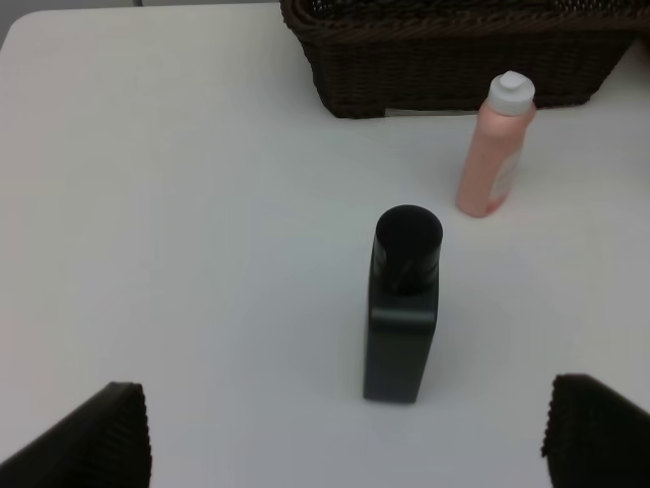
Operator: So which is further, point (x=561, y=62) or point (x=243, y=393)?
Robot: Point (x=561, y=62) lies farther out.
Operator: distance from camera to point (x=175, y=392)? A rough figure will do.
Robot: Point (x=175, y=392) sits about 381mm away.
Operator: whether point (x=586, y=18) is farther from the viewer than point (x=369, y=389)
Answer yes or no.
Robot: Yes.
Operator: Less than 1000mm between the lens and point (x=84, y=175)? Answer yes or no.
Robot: Yes.
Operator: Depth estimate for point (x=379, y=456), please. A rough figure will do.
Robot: It's roughly 359mm from the lens.
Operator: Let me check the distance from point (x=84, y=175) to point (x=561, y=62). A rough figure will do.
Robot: 385mm or so.
